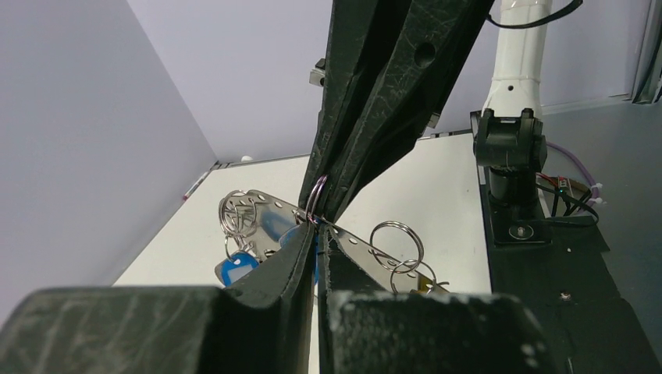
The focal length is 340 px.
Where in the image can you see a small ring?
(314, 199)

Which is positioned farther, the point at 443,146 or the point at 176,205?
the point at 176,205

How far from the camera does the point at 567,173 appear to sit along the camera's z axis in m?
0.539

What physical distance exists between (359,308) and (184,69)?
100.2 centimetres

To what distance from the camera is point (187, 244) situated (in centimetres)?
71.7

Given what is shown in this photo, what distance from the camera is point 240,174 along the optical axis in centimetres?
90.8

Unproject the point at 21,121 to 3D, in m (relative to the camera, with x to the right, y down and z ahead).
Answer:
(-0.547, -0.125, 0.593)

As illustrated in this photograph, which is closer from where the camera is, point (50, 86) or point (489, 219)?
point (489, 219)

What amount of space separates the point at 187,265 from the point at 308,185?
600mm

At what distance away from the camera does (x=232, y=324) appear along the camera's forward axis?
43mm

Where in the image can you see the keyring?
(397, 248)

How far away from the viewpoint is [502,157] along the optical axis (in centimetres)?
43.4

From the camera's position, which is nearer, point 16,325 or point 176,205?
point 16,325

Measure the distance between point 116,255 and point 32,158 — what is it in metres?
0.254

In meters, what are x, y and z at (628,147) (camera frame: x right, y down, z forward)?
(0.484, -0.071, 0.539)

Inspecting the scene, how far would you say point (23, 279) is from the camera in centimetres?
58.4

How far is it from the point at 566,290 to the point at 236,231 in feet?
1.304

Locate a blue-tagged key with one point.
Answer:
(236, 269)

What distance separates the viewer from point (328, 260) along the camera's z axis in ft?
0.323

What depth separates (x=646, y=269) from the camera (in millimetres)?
379
